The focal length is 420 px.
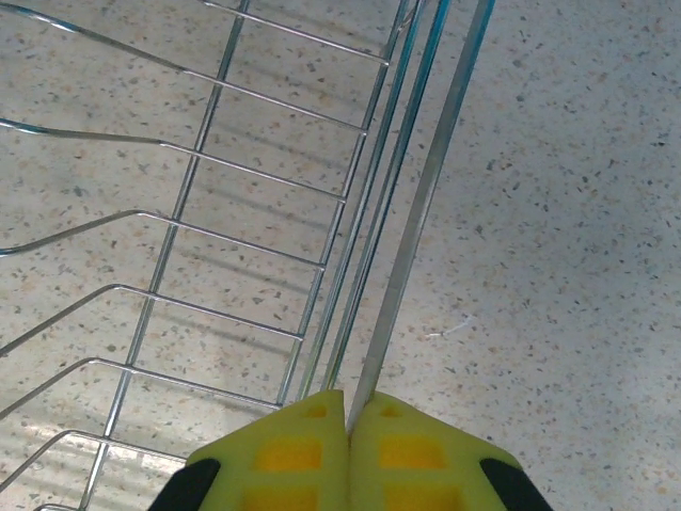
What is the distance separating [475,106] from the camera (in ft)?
0.662

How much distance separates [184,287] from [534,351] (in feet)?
0.554

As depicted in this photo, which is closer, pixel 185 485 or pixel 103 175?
pixel 185 485

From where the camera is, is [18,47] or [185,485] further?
[18,47]

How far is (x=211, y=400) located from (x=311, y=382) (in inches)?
1.84

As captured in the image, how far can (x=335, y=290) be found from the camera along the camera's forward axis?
0.195 metres

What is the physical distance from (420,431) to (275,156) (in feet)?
0.506

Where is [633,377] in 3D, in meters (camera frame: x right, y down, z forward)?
(0.143, 0.059, 0.201)

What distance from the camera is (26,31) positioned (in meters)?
0.195

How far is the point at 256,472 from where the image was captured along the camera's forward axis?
6.1cm

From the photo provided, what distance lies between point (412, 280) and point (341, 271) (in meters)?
0.034

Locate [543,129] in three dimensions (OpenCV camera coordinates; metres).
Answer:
(0.099, -0.062, 0.203)

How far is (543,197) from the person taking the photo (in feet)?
0.663

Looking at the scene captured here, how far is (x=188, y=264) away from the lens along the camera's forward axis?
0.194m

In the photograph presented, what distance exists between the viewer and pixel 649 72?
0.676ft

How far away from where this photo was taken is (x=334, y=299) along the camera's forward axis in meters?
0.195

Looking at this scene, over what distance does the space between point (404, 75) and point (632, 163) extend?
121mm

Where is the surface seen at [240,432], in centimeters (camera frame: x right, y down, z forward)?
(-1.7, 3.1, 7.2)

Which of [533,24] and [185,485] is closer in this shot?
[185,485]

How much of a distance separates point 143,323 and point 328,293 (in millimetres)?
87

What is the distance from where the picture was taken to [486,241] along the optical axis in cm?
20.0
